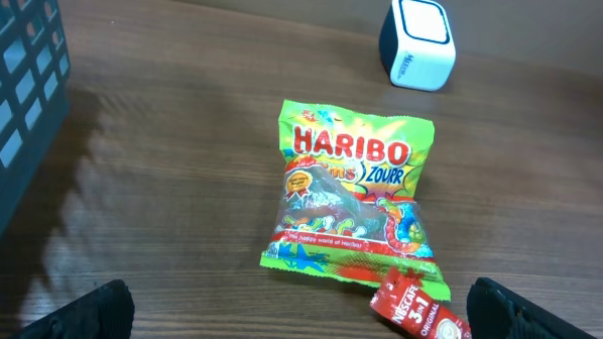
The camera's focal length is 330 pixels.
The TCP must translate sideways to align with the packet at 400,303, by 67 millimeters right.
In the wrist camera image, pointing straight at the packet at 400,303 requires the gripper to move down.
Along where the gripper points, the separation between its tips and the packet at 400,303 is 92 millimeters.
